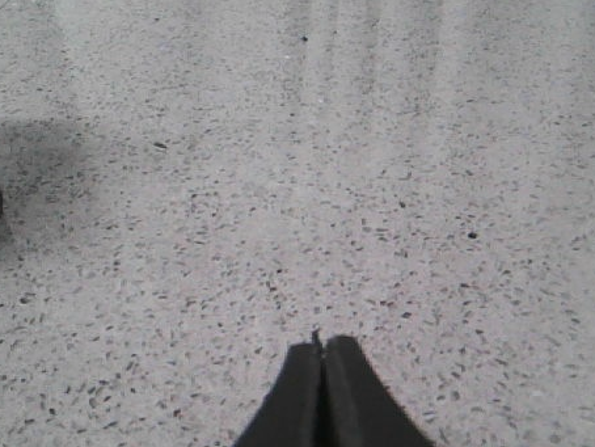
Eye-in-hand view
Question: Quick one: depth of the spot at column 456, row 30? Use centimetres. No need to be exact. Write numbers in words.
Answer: Thirty-five centimetres

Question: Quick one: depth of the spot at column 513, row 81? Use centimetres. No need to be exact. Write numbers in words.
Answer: Thirty centimetres

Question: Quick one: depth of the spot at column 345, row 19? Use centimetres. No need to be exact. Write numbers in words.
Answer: Thirty-six centimetres

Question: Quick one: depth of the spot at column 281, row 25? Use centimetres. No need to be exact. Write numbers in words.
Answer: Thirty-six centimetres

